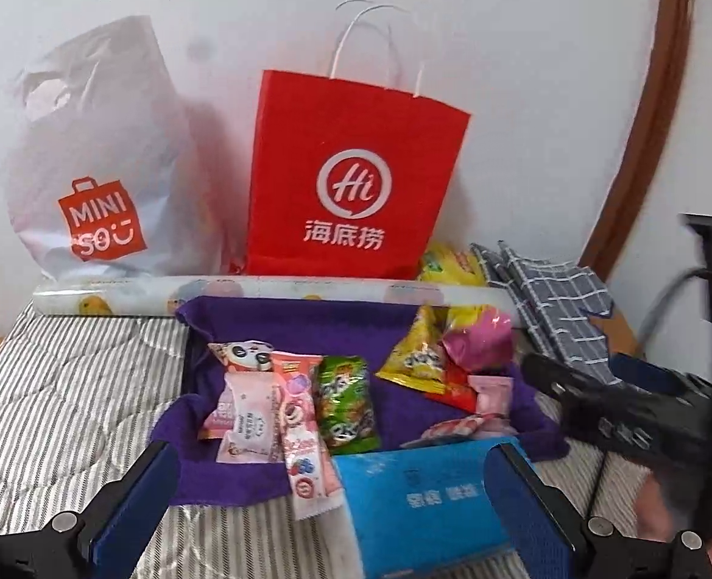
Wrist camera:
Input: Please tell me the depth of the spot at (201,197) as seen from the camera. Give it in m. Round it. Leave out the unit.
Output: 0.39
Input: Please tell me the depth of the spot at (485,197) as seen from the camera. Give it in m. Round it. Leave out the unit.
Output: 0.60
Input: Please tell me the depth of the spot at (374,94) as seen from the camera. Give it in m. Round it. Leave out the unit.
Output: 0.36
